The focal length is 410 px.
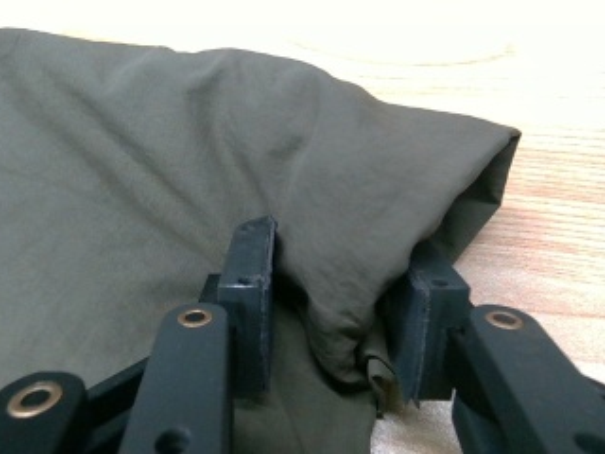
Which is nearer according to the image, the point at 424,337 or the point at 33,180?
the point at 424,337

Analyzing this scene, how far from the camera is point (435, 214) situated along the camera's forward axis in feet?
0.27

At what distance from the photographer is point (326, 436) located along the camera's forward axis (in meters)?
0.08

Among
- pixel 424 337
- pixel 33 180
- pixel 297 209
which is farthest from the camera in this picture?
pixel 33 180

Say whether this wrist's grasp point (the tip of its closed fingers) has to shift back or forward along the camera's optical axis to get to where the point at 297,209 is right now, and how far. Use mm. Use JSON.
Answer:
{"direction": "back", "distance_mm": 18}

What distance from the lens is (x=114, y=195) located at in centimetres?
12.6

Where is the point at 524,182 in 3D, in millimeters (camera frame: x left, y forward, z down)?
(-67, 127, -14)

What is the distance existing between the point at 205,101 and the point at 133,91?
1.21 inches

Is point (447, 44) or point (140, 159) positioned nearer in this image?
point (140, 159)

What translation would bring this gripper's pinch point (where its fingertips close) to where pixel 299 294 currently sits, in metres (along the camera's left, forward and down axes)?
(0.006, -0.023, 0.008)

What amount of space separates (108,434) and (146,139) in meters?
0.09

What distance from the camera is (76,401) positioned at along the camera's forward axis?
5.4cm

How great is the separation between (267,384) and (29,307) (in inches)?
2.82

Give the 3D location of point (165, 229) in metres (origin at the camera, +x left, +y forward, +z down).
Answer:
(0.038, 0.113, 0.001)

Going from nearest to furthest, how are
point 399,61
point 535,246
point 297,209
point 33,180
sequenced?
1. point 297,209
2. point 535,246
3. point 33,180
4. point 399,61

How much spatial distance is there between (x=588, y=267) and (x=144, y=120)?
0.14m

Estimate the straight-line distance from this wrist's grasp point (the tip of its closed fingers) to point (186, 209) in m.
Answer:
0.04

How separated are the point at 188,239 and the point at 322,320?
4.6cm

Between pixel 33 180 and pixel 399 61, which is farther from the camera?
pixel 399 61

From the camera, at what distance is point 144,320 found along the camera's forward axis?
0.317 feet

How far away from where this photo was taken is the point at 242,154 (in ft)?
0.37

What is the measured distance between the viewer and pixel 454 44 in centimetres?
16.2

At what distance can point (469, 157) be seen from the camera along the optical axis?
0.290 feet

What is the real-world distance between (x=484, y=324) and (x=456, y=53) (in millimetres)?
127

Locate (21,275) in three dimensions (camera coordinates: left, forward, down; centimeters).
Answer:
(8.0, 11.3, 1.4)

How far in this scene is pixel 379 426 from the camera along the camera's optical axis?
8.0 cm

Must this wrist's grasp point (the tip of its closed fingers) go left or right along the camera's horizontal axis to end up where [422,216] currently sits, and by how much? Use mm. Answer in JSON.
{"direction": "right", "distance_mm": 19}
